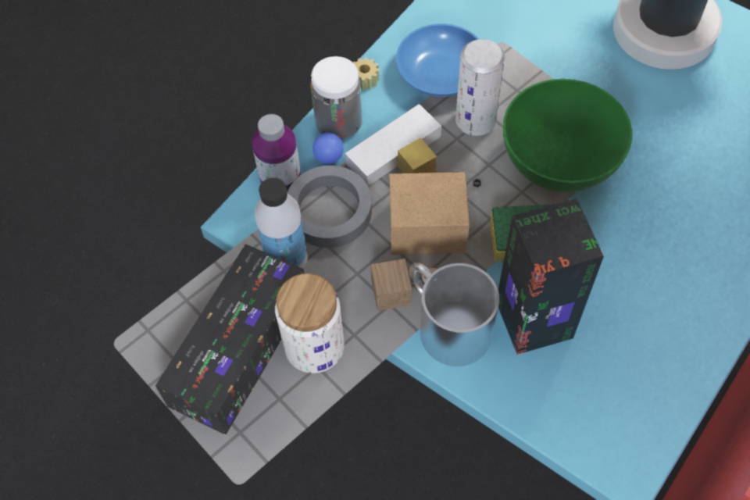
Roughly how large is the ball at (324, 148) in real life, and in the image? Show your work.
True size ≈ 3.8 cm
Edges: (312, 148), (343, 148)
Apparent size = 343 − 312 = 31 px
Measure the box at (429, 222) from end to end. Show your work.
True size ≈ 9.7 cm
Edges: (428, 173), (430, 253)
Apparent size = √((430 − 428)² + (253 − 173)²) = 80 px
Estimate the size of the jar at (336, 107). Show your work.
True size ≈ 10.4 cm
Edges: (334, 57), (338, 136)
Apparent size = √((338 − 334)² + (136 − 57)²) = 79 px
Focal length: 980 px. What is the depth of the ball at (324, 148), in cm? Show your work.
Depth = focal length × true size / apparent size = 980 × 3.8 / 31 = 120.1 cm
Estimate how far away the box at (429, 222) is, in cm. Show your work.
Depth = focal length × true size / apparent size = 980 × 9.7 / 80 = 118.8 cm
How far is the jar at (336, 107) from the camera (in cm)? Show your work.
Depth = focal length × true size / apparent size = 980 × 10.4 / 79 = 129.0 cm
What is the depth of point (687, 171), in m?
1.253
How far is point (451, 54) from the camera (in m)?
1.350
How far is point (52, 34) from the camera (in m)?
2.312
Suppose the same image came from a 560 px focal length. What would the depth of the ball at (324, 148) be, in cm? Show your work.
Depth = focal length × true size / apparent size = 560 × 3.8 / 31 = 68.6 cm
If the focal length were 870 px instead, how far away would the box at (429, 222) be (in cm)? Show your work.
Depth = focal length × true size / apparent size = 870 × 9.7 / 80 = 105.5 cm
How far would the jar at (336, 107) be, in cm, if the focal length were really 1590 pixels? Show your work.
Depth = focal length × true size / apparent size = 1590 × 10.4 / 79 = 209.3 cm
